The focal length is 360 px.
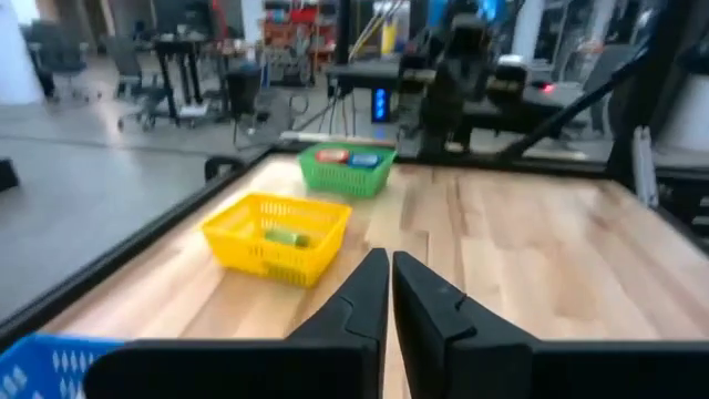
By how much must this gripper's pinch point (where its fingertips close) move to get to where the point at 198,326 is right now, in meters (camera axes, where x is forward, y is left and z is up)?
(0.275, 0.181, -0.114)

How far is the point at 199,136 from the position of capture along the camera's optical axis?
3.45 meters

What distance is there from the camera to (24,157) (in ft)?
9.73

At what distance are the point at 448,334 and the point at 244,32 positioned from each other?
418.8 centimetres

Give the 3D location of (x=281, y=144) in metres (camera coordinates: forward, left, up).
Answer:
(0.852, 0.180, 0.138)

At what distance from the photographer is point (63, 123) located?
3.71 m

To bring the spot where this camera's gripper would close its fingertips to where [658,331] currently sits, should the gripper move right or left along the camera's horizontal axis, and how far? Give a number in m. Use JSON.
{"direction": "right", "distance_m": 0.318}

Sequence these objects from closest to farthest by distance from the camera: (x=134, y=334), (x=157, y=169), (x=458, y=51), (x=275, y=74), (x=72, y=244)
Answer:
(x=134, y=334) < (x=458, y=51) < (x=72, y=244) < (x=157, y=169) < (x=275, y=74)

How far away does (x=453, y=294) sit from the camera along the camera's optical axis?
0.247 feet

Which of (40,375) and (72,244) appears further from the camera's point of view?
(72,244)

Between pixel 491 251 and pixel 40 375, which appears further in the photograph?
pixel 491 251

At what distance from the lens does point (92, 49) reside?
395.5 cm

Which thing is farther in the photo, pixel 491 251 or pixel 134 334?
pixel 491 251

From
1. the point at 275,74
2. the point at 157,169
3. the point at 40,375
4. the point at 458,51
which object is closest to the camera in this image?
the point at 40,375

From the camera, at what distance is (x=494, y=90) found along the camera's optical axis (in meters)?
0.57

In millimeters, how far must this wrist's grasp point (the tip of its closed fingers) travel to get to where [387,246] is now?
433

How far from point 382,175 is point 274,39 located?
136.27 inches

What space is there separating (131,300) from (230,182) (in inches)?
12.84

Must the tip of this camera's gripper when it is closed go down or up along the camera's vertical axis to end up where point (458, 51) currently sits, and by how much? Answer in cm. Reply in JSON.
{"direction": "up", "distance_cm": 24.2}

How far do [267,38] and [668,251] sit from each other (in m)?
3.79

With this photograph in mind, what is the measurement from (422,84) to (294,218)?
28.4 centimetres

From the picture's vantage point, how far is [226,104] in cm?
358.3

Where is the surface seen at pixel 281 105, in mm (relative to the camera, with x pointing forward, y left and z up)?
(3676, 776, 992)

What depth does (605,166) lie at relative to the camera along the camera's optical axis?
74.9cm

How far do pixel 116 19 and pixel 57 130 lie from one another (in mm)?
1253

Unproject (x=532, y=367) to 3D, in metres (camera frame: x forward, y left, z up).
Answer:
(0.036, -0.018, -0.017)

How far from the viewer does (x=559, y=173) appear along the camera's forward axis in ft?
2.62
